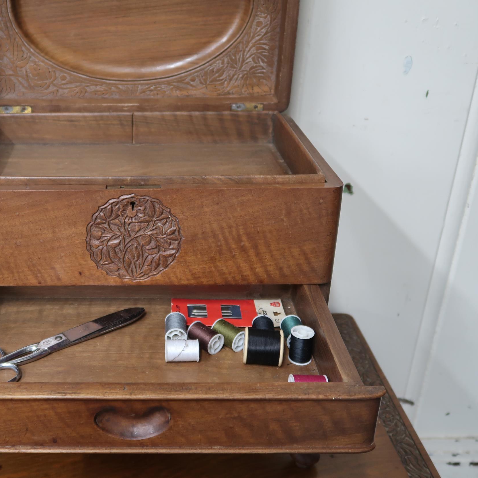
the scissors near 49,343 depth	824 millimeters
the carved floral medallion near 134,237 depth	824 millimeters
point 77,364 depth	814 millimeters
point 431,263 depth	1158 millimeters
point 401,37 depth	1025 millimeters
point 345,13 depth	1015 millimeters
